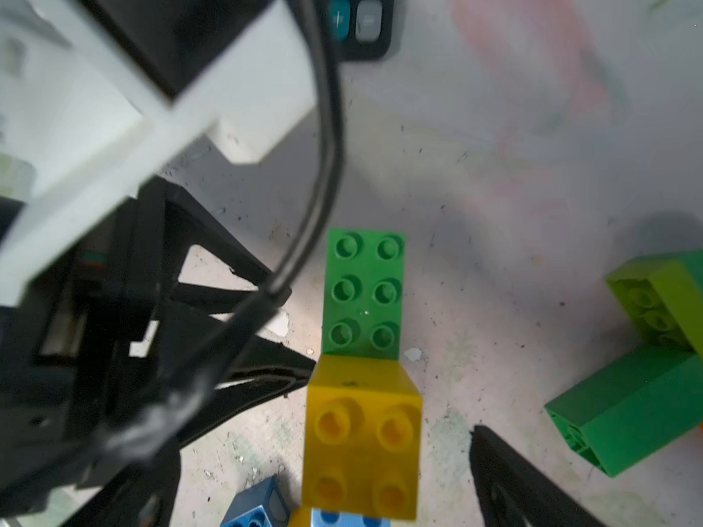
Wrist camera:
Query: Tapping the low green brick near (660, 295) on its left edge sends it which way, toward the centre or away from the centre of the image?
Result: away from the centre
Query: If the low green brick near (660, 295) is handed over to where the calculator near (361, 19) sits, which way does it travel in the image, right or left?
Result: left
